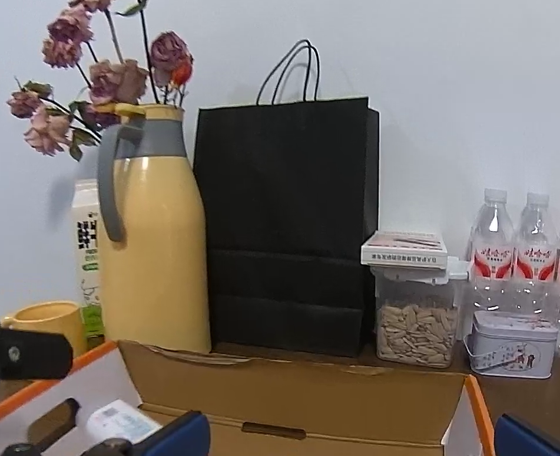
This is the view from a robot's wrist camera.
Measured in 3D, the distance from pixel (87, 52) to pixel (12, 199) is 15.5 in.
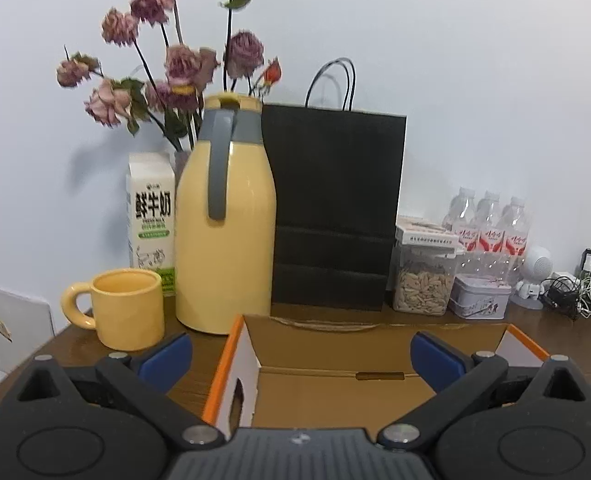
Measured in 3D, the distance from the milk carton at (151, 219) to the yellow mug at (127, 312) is 7.3 in.
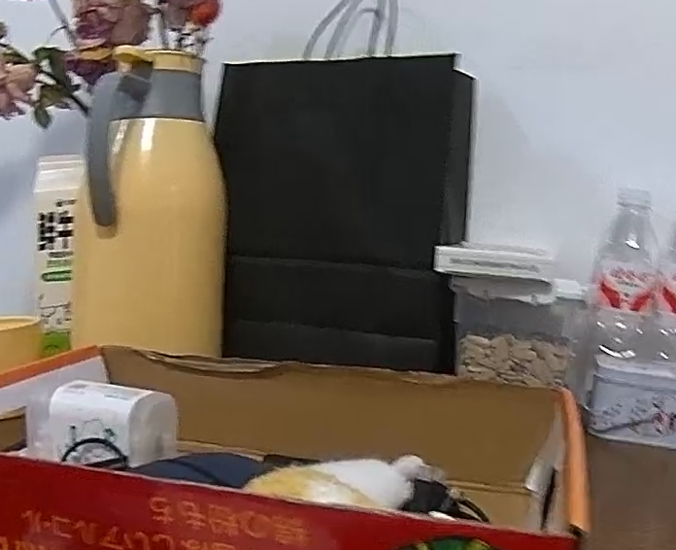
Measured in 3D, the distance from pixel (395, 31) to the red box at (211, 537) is 25.6 in.
